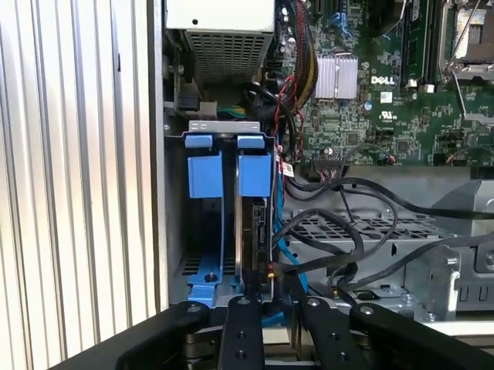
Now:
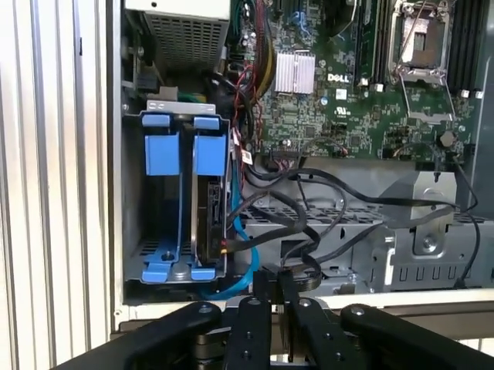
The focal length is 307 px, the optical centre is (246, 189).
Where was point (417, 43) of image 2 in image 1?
[473, 36]
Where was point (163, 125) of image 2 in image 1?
[205, 146]
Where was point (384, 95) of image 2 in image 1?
[435, 95]
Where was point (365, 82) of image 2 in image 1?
[414, 84]
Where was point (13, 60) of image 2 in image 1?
[57, 81]
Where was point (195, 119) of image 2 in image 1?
[239, 138]
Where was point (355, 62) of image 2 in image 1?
[401, 62]
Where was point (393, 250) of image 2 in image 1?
[457, 273]
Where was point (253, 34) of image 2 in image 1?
[291, 39]
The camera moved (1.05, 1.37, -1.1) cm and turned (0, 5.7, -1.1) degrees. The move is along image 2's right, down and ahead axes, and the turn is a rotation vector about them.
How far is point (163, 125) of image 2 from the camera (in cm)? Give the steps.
Same point in image 1: (205, 146)
Lens distortion: small
Without the rotation = (205, 146) rotated by (0, -5.7, 1.1) degrees = (174, 144)
Disparity in y = 144 − 125 = 19 px
Pixels from centre = 144 − 189 = -45 px
Depth = (focal length × move down − pixels from centre × move ahead) ÷ disparity = (307 × 1.37 − (-45) × (-1.1)) ÷ 19 = (420.59 − 49.5) ÷ 19 = 371.09 ÷ 19 = 19.5 cm
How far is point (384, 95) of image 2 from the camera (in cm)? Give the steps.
Same point in image 1: (435, 95)
Lens distortion: small
Without the rotation = (435, 95) rotated by (0, -5.7, 1.1) degrees = (397, 103)
Disparity in x = 397 − 384 = 13 px
Pixels from centre = 397 − 246 = 151 px
Depth = (focal length × move right − pixels from centre × move ahead) ÷ disparity = (307 × 1.05 − 151 × (-1.1)) ÷ 13 = (322.35 − (-166.1)) ÷ 13 = 488.45 ÷ 13 = 37.6 cm
